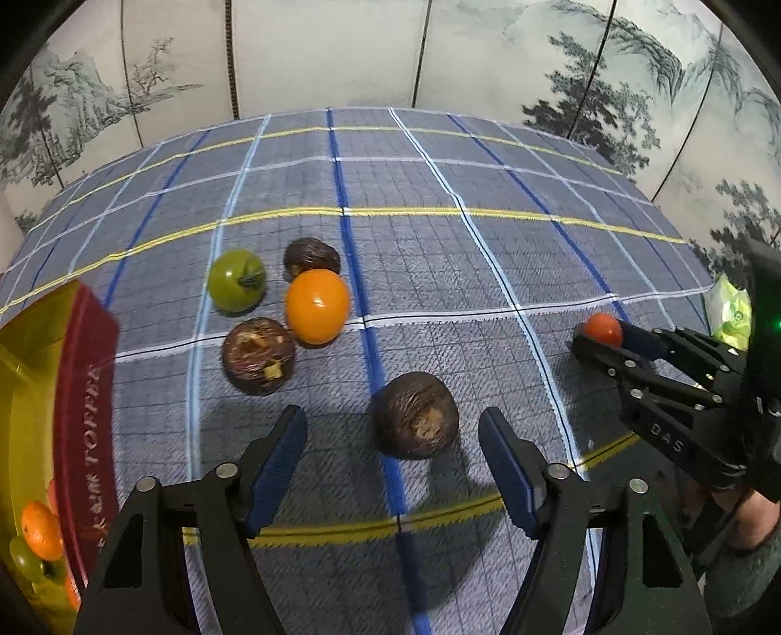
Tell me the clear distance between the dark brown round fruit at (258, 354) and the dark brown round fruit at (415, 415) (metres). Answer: 0.043 metres.
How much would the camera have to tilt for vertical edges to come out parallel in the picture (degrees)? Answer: 54°.
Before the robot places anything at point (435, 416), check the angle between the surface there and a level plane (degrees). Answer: 25°.
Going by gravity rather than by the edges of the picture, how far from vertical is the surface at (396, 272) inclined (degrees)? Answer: 90°.
